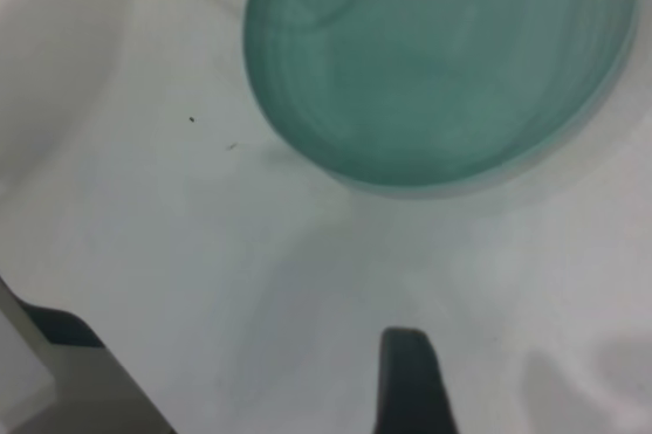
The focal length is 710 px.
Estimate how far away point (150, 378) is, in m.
0.394
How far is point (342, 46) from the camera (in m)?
0.387
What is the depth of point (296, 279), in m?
0.372
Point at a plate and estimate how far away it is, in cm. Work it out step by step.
Location: (441, 47)
Opposite edges: (244, 52), (623, 52)
Size in the image = 623 - 244 = 379 px
Actual size ≈ 18.9 cm
Depth = focal length * actual size / size in the image = 710 * 18.9 / 379 = 35.4 cm
